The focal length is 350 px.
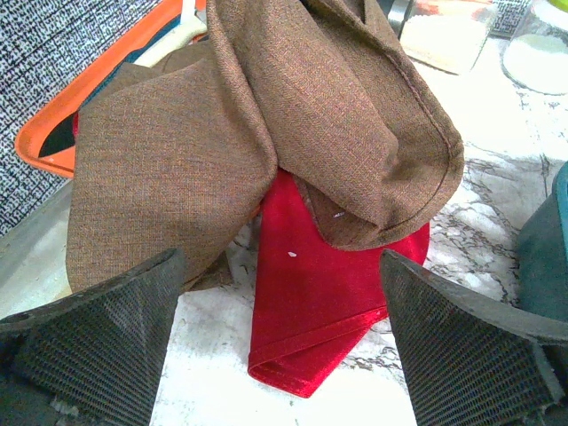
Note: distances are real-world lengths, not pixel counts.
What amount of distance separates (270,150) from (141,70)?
128 millimetres

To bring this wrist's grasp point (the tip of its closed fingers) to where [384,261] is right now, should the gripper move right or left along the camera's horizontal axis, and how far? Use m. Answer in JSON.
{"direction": "right", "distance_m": 0.048}

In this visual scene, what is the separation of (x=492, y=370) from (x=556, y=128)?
339 mm

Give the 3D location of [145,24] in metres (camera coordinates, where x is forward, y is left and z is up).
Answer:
(0.377, 0.151, 0.208)

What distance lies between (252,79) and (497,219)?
203 millimetres

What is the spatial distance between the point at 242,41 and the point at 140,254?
126 millimetres

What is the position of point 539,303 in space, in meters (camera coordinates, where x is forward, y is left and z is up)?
(0.191, -0.142, -0.050)

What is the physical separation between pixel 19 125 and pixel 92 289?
260mm

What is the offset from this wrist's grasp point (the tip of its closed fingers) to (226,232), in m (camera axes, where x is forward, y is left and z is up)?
(0.042, 0.025, 0.008)

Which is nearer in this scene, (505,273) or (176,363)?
(176,363)

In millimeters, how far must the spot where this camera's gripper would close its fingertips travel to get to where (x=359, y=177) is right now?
58

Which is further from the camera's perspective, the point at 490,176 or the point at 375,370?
the point at 490,176

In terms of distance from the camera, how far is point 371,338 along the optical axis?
0.680 feet

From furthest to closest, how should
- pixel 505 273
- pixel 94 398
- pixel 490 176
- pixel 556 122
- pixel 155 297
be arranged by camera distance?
pixel 556 122 → pixel 490 176 → pixel 505 273 → pixel 155 297 → pixel 94 398

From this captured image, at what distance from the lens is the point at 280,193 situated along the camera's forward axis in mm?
233

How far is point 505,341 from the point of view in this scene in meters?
0.063

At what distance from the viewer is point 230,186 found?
0.185 metres

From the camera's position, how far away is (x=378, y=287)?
20.8 cm

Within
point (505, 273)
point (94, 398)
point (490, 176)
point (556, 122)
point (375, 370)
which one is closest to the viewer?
point (94, 398)

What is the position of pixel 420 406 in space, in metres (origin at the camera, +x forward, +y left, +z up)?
(0.104, -0.041, -0.058)

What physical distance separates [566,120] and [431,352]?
1.107 ft

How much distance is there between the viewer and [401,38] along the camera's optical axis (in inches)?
13.57

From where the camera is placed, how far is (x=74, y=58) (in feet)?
1.024

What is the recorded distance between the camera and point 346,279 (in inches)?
8.30

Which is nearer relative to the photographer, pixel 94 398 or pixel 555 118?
pixel 94 398

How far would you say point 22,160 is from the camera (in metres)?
0.289

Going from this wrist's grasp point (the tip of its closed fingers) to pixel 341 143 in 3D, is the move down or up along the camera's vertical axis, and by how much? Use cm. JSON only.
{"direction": "up", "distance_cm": 5.2}
